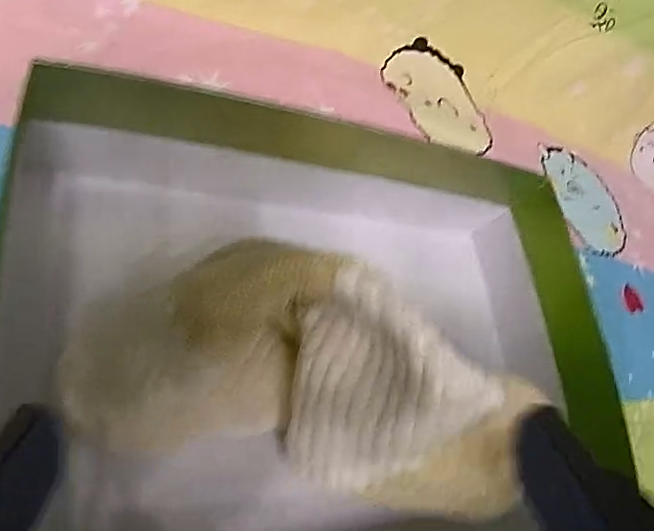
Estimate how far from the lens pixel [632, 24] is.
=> 452 millimeters.
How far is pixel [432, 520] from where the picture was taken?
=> 256 millimeters.
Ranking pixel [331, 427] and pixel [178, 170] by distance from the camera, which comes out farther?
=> Pixel [178, 170].
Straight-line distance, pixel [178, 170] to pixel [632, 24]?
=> 436 millimeters.
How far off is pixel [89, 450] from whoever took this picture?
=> 201 millimeters.
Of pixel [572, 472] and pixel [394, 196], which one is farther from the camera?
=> Pixel [394, 196].
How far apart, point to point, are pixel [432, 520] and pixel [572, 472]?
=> 188 millimeters.
